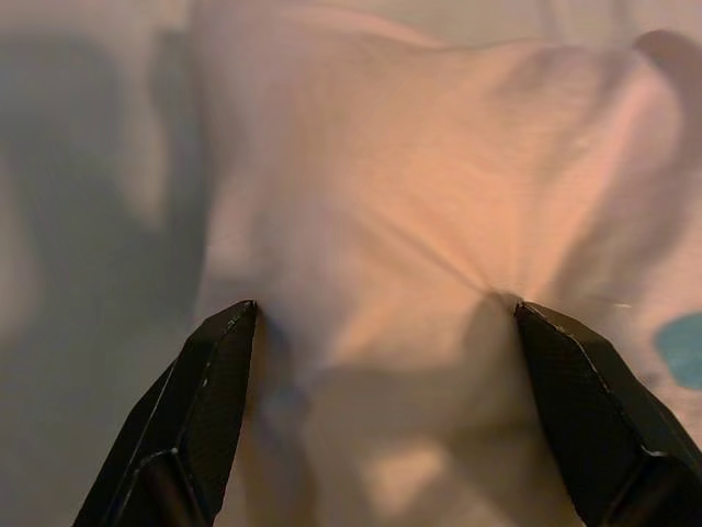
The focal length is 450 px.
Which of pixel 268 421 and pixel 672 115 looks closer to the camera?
pixel 268 421

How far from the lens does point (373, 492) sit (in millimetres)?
85

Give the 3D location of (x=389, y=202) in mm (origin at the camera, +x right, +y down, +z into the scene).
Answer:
(8, -11, 92)

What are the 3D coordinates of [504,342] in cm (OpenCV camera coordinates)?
(3.4, 1.9, 10.0)

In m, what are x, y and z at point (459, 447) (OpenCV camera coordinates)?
(0.022, 0.039, 0.091)

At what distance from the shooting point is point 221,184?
4.07 inches

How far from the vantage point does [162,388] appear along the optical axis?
75 mm

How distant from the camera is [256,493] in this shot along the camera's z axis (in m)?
0.092

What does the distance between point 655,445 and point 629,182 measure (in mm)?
74

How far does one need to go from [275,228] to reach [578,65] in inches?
3.71

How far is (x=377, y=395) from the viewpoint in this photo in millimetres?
89

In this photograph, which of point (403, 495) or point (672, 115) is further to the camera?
point (672, 115)

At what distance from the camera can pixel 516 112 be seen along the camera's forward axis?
10.9 cm

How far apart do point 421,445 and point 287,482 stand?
28 mm

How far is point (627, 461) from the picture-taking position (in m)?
0.069

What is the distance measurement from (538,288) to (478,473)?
4.5 centimetres

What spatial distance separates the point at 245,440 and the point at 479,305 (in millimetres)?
60

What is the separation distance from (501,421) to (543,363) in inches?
0.59

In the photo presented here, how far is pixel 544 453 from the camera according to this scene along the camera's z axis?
0.302 ft

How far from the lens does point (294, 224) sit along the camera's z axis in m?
0.093
